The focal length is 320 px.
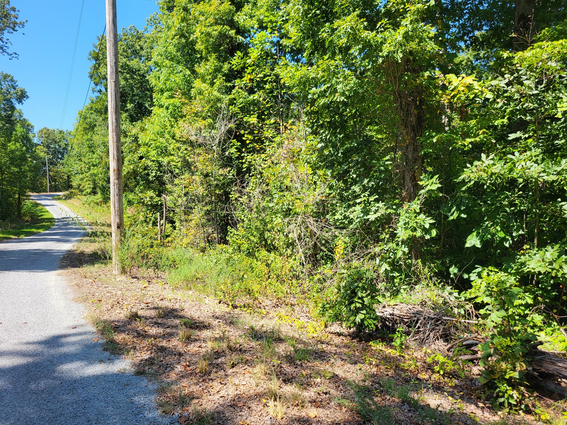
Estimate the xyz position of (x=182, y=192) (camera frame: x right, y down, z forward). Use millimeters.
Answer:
(-3605, -695, 11273)

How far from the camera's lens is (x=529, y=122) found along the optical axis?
5.41m

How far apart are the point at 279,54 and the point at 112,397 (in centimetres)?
1266

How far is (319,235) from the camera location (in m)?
7.68

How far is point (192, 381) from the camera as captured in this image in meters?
3.63

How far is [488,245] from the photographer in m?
5.87

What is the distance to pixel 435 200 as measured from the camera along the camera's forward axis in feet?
20.4

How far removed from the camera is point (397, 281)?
6113 millimetres

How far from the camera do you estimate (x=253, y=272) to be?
26.8ft

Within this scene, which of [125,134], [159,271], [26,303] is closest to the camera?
[26,303]

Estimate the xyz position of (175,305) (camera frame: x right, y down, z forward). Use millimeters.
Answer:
(-2126, 1817, 6207)

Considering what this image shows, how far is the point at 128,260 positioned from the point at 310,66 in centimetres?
775

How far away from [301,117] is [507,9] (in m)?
5.89

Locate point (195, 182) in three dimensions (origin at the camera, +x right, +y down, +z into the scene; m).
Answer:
(-3.00, -1.02, 10.84)

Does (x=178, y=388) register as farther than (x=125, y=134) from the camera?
No

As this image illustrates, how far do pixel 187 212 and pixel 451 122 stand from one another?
31.6 ft

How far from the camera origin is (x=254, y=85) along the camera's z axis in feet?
41.8

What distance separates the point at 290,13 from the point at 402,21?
5032 millimetres

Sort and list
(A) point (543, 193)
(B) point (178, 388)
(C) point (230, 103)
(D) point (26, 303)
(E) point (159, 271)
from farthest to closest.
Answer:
(C) point (230, 103) → (E) point (159, 271) → (D) point (26, 303) → (A) point (543, 193) → (B) point (178, 388)

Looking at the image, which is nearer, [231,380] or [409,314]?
[231,380]

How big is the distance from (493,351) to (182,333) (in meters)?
4.17

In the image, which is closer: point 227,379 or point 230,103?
point 227,379

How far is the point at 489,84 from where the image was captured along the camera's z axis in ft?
16.6
